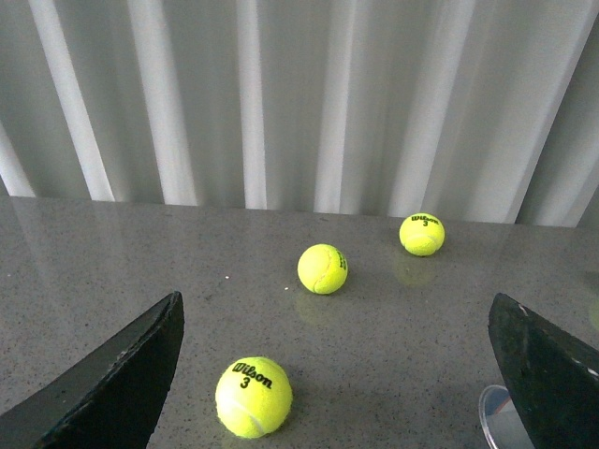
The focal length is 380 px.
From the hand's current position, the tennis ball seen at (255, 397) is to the left.
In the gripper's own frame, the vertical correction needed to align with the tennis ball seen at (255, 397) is 20.7 cm down.
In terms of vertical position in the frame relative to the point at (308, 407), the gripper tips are further up.
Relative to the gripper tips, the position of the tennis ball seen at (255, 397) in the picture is lower.
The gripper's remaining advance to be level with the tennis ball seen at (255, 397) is 12.2 cm.
